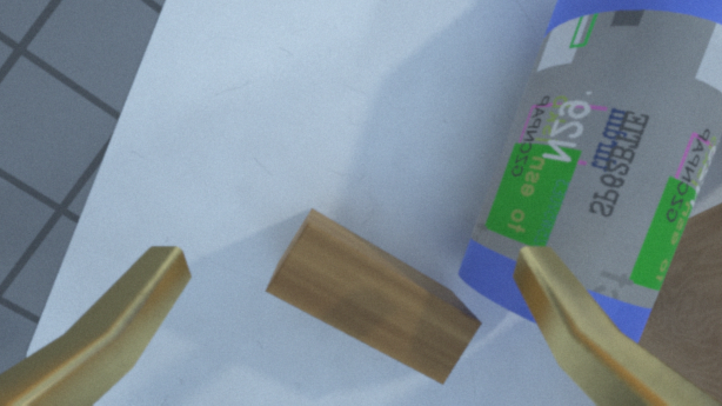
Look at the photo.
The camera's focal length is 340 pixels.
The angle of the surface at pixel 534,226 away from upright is 35 deg.
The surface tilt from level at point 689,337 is 90 deg.
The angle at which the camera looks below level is 81 deg.
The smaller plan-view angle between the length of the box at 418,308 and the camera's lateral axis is 32 deg.
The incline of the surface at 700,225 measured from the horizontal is 90 deg.
